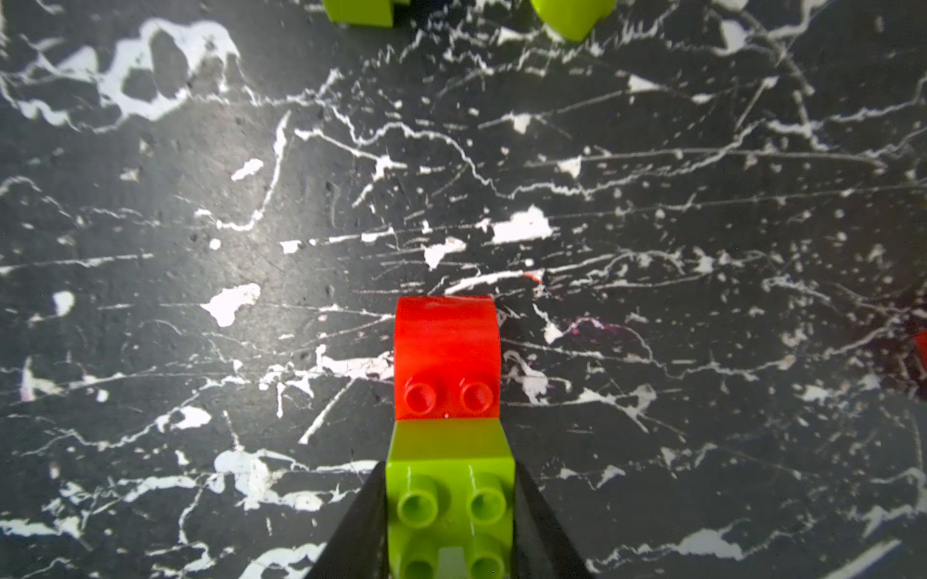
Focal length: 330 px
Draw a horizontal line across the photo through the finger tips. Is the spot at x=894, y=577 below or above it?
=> Below
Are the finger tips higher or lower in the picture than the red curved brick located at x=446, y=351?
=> Lower
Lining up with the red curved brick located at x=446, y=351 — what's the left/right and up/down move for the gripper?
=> Left by 2 mm, up by 32 mm
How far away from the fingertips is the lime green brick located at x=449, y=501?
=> About 17 mm
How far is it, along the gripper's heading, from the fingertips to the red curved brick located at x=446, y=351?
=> About 14 mm
